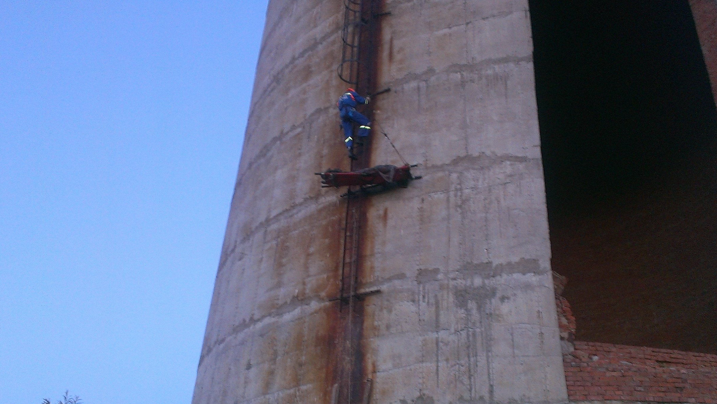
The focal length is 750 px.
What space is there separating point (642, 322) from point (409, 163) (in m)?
9.12

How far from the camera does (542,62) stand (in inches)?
772

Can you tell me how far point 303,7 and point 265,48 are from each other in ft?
5.28

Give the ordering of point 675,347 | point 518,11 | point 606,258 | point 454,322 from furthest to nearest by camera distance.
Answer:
1. point 606,258
2. point 675,347
3. point 518,11
4. point 454,322

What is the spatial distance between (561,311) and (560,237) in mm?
11720

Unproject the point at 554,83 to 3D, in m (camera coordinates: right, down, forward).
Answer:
(5.16, -3.11, 19.95)

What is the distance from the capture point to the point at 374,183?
11.5m

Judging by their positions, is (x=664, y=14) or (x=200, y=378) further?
(x=664, y=14)

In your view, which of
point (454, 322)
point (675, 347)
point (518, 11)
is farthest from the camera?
point (675, 347)

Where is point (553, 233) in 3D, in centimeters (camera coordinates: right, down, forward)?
(546, 90, 2114)

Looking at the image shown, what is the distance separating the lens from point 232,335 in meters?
12.6

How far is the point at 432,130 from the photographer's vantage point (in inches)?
457

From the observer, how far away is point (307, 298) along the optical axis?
446 inches

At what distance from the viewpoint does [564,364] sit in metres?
8.98

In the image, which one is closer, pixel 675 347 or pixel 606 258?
pixel 675 347

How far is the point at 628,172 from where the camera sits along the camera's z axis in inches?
767

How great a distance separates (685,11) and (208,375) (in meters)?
12.5

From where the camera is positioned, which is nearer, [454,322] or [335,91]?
[454,322]

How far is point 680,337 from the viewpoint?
16490 mm

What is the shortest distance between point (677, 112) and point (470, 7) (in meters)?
8.26

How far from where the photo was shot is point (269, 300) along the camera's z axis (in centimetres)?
1203

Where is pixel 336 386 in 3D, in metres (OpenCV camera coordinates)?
(-0.30, 2.51, 10.14)

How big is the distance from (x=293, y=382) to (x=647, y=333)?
33.0ft
